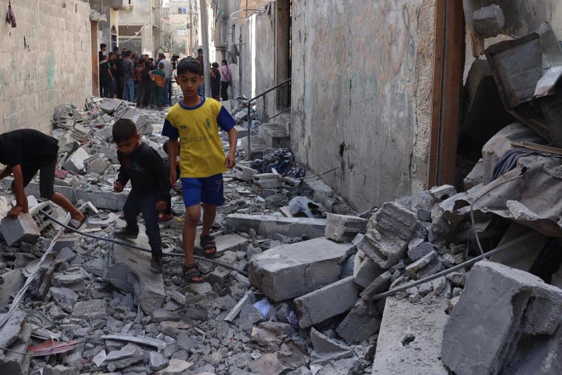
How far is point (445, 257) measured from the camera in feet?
12.4

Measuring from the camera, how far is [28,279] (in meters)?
4.48

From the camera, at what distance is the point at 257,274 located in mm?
4513

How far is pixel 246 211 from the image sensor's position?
7.26 meters

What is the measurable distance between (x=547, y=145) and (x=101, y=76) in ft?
58.5

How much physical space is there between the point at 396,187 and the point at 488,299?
9.56ft

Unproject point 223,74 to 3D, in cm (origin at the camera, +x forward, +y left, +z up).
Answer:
(2187, 206, 401)

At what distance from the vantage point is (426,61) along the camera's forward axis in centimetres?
487

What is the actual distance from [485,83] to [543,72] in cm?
73

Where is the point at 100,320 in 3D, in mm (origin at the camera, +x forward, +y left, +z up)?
(4299, 1258, -922)

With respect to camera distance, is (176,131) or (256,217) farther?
(256,217)

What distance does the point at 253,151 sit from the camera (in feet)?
36.4

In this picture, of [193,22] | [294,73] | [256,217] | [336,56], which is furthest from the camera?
[193,22]

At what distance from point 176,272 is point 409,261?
2.05 m

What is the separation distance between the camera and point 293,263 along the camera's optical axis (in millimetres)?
4387

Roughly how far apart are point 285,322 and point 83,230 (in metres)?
2.81

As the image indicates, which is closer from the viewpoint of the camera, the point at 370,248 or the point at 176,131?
the point at 370,248

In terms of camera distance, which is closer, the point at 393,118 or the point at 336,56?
the point at 393,118

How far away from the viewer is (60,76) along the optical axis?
1383cm

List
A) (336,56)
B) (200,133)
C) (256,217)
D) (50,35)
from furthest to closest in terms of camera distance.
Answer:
(50,35)
(336,56)
(256,217)
(200,133)

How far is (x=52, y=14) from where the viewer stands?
42.6 feet

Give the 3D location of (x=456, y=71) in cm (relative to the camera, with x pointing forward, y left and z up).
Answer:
(467, -129, 86)

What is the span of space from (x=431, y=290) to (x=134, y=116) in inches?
405
